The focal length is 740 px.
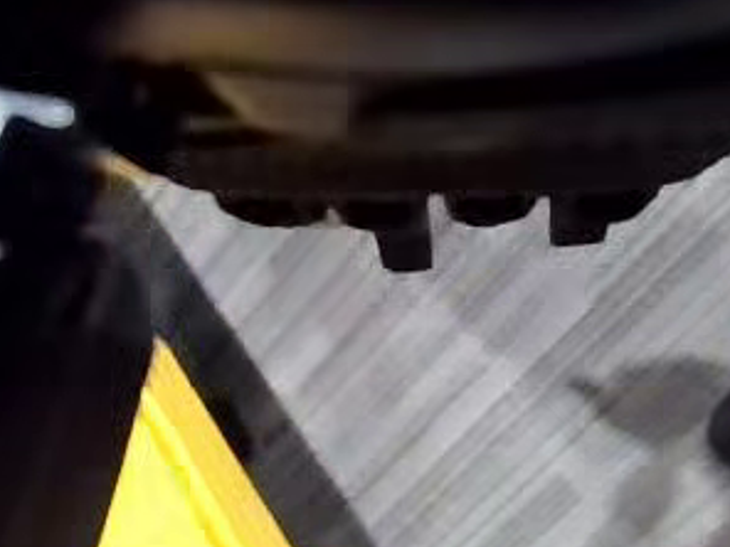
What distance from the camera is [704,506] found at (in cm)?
57.9

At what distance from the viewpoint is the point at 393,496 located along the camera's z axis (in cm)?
72.2

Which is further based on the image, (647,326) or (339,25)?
(647,326)

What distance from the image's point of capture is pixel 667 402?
60.3cm

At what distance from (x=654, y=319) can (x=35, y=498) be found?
24.46 inches

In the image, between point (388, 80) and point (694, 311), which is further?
point (694, 311)

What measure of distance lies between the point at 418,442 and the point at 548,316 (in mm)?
175

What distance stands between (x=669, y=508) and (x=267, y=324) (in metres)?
0.447

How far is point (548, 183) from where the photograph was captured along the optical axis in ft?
0.247

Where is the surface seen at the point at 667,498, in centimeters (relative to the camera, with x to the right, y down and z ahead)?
(24.6, 18.4, 59.2)

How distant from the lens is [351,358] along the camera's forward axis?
76.8 centimetres

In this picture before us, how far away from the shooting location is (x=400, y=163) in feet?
0.231

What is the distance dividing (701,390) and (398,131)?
1.970ft

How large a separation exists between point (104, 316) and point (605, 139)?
0.044 metres

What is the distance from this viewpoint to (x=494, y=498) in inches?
26.24

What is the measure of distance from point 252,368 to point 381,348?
0.166 m

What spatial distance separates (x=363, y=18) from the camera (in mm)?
55

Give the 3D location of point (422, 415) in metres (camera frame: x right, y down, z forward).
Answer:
(0.057, 0.139, 0.717)

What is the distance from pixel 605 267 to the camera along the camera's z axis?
0.646 metres

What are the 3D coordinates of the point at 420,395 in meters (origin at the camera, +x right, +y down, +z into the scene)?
(0.055, 0.120, 0.720)
